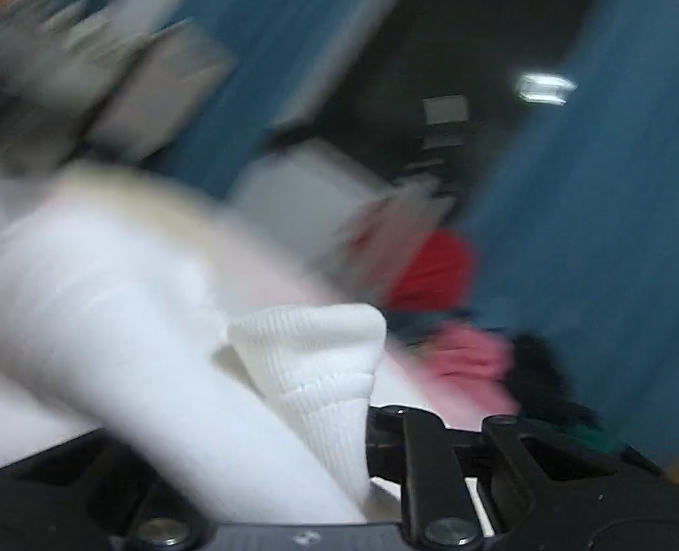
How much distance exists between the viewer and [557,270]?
67.30 inches

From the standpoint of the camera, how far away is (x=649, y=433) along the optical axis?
1.621 m

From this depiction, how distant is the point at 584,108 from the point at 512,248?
0.669 meters

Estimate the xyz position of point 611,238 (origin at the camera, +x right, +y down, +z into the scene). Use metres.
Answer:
(1.039, -0.145, 1.686)

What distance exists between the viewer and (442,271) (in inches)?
58.56

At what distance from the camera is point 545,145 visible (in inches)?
68.63

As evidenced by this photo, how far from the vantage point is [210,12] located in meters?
1.955

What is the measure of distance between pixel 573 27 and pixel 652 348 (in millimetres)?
1395

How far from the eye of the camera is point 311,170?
1913 millimetres

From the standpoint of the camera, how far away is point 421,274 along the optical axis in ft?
4.842

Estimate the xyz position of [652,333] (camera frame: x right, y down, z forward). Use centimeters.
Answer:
(121.8, 21.8, 164.1)

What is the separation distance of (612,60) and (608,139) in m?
0.381

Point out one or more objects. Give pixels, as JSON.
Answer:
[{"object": "ribbed white cuff", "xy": [321, 365]}]

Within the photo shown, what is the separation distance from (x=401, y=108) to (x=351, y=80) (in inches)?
9.57

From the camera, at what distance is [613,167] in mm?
1700
